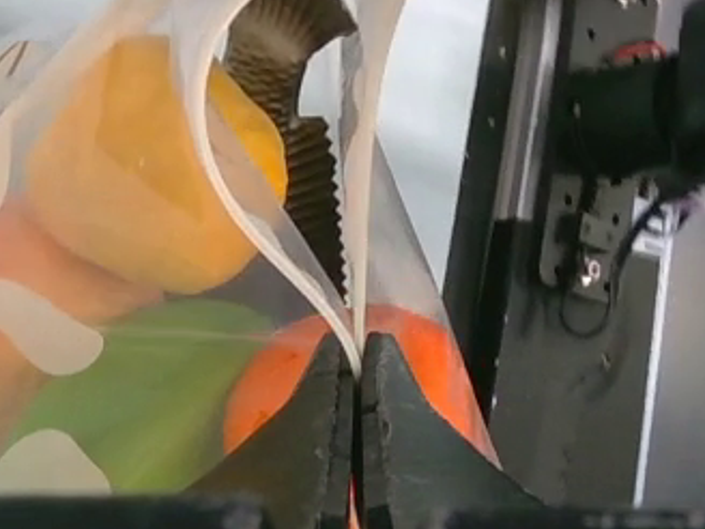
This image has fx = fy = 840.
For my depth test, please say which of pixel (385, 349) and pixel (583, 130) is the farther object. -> pixel (583, 130)
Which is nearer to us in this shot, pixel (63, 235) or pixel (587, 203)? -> pixel (63, 235)
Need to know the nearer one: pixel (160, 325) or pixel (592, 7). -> pixel (160, 325)
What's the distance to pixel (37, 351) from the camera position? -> about 6.4 inches
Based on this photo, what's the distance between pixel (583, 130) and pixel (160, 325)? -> about 13.9 inches
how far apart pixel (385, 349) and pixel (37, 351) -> about 2.8 inches
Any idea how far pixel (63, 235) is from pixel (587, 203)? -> about 14.3 inches
